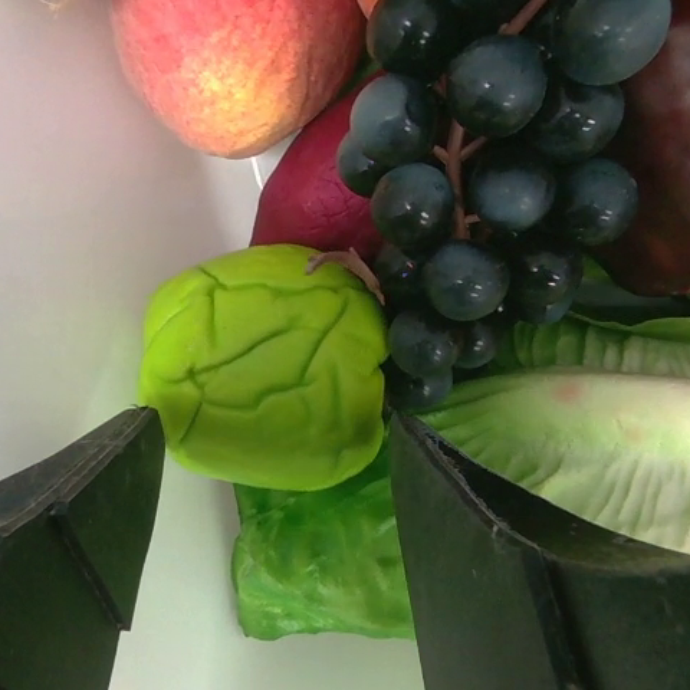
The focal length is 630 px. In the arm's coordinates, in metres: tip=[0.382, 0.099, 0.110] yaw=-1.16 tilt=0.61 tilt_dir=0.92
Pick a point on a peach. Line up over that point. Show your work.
Peach: pixel (240, 65)
Spot straight below the gripper: (273, 421)
Offset right in the picture ≈ -0.020 m
Offset up in the picture ≈ 0.080 m
Picture right, in the arm's axes = (cos(yaw), sin(yaw)) = (cos(-1.16), sin(-1.16)) = (0.399, -0.917)
Picture up, in the arm's axes = (-sin(yaw), cos(yaw)) = (0.917, 0.399)
Move = offset right · picture right + offset up · picture up = -0.020 · (0.399, -0.917) + 0.080 · (0.917, 0.399) = (0.065, 0.050) m
Target = tip + move = (0.382, 0.099) + (0.065, 0.050) = (0.447, 0.149) m
Distance to move = √(0.065² + 0.050²) = 0.082 m
Lined up before the move (within 0.02 m)? 0.082 ≥ 0.02, so no
